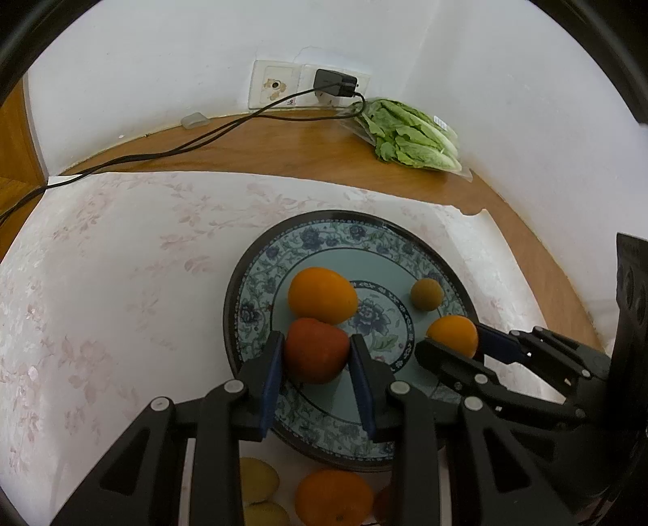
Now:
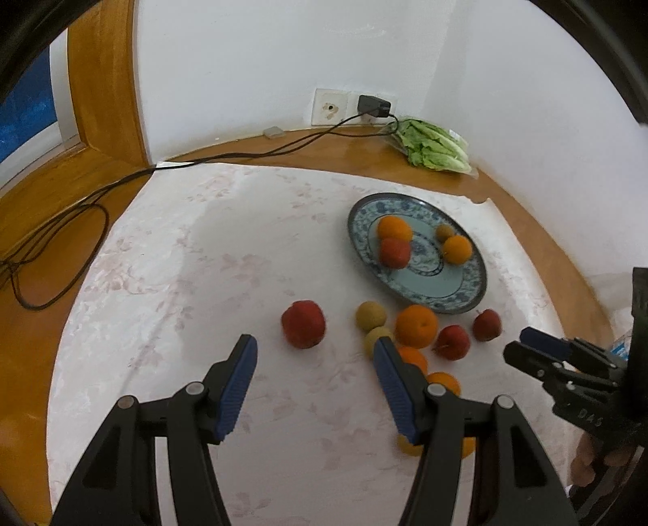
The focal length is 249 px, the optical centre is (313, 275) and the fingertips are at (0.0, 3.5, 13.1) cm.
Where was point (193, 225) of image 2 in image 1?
[45, 283]
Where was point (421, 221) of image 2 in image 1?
[383, 257]
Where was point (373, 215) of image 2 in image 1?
[293, 255]
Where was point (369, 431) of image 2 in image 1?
out of view
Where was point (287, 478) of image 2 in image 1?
out of view
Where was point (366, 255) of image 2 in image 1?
[258, 349]
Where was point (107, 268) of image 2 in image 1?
out of view
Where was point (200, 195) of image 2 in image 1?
[66, 228]
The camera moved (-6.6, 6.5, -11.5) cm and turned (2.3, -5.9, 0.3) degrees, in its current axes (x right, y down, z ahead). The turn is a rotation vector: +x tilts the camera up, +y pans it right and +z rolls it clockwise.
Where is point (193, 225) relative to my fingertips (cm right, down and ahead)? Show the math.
Match in image 1: (45, 283)
Lens distortion: too large to triangulate
Depth ≈ 24.0 cm
Right of the camera ≈ -12.8 cm
Down from the camera ≈ -5.4 cm
Offset = (right, down, depth) - fingertips = (-12.8, -5.4, 24.0) - (0.0, 3.5, 13.1) = (-12.8, -8.9, 10.9) cm
Is that point where the fingertips would close? no
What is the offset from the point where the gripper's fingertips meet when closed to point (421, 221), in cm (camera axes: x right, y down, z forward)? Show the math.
Match in image 1: (383, 257)
Lens distortion: too large to triangulate
Depth ≈ 29.6 cm
Right of the camera ≈ 14.0 cm
Down from the camera ≈ -7.1 cm
Offset = (right, down, depth) - fingertips = (14.0, -7.1, 29.6) - (0.0, 3.5, 13.1) = (14.0, -10.6, 16.5) cm
Is that point where the fingertips would close? no
